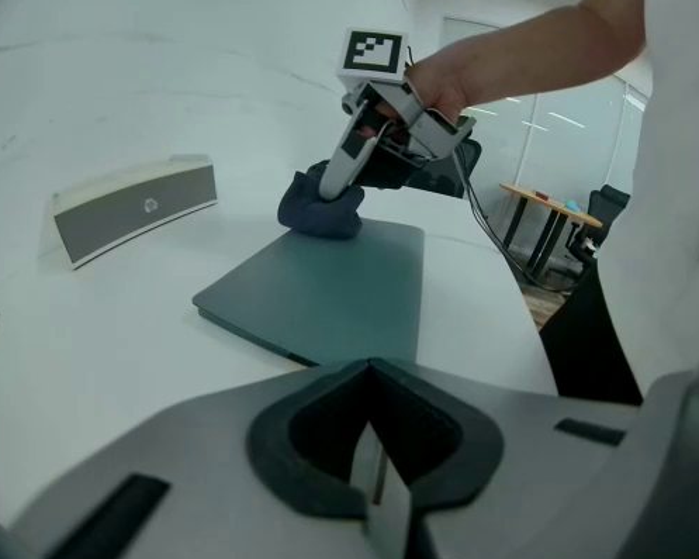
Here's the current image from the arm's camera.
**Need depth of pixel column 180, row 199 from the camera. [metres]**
0.254

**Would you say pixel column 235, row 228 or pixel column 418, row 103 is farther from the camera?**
pixel column 235, row 228

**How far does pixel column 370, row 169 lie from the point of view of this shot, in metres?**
0.228

